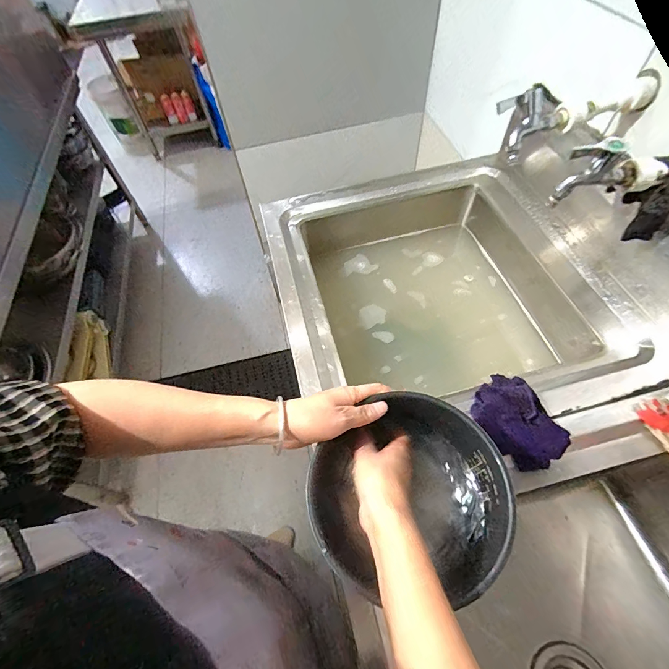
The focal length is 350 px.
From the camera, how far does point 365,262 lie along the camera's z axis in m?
0.83

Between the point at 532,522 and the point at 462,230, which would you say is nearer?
the point at 532,522

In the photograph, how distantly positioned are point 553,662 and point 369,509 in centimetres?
46.9

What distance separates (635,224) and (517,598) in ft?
1.95

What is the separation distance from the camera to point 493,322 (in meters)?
0.73

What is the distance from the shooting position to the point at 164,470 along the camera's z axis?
140.9 cm

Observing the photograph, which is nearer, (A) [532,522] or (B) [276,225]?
(A) [532,522]

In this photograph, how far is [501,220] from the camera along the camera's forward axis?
85.7 cm

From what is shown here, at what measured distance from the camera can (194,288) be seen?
1.98 m

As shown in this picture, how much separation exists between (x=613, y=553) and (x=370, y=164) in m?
1.45

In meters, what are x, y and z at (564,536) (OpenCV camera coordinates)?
(0.379, 0.334, 0.589)

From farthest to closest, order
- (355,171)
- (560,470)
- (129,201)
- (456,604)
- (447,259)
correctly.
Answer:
1. (129,201)
2. (355,171)
3. (447,259)
4. (560,470)
5. (456,604)

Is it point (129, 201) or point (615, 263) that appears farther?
point (129, 201)

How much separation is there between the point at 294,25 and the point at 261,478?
4.700ft

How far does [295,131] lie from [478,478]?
1216 mm

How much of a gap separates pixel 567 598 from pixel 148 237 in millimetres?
2564

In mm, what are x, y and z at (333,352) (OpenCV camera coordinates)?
(-2, 31, 585)

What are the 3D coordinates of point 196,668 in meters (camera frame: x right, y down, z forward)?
(-0.075, 0.180, 0.185)

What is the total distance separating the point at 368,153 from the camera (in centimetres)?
142.8

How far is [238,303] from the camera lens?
191.2cm

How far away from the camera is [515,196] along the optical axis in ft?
2.55

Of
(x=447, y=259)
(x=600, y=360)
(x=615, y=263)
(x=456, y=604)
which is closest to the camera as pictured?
(x=456, y=604)

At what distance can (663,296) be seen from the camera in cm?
56.8
